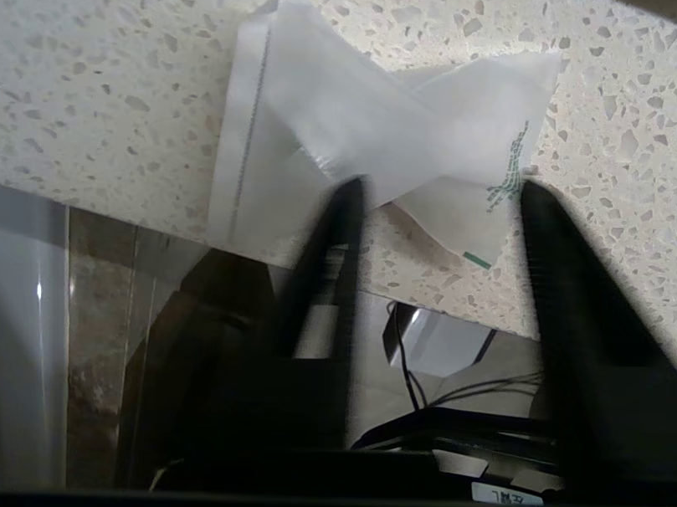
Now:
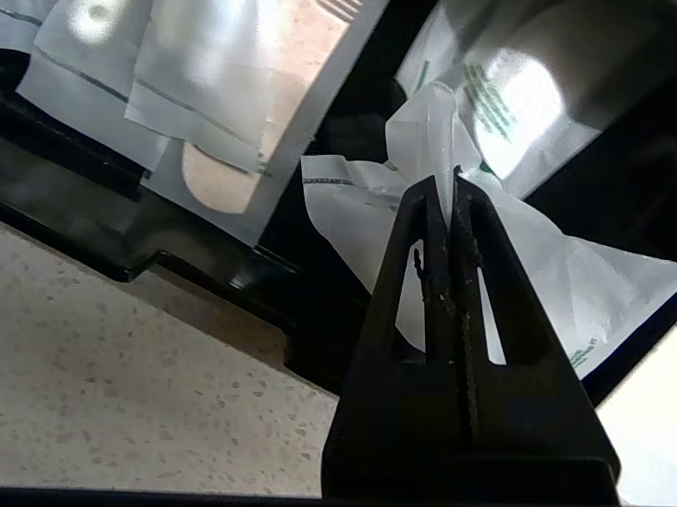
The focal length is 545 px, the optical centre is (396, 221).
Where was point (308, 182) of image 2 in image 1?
moved
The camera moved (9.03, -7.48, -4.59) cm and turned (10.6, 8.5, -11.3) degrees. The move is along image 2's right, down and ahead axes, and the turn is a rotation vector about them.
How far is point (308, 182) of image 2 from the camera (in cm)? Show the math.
In image 1: it moved, so can't triangulate
Depth ≈ 15.2 cm
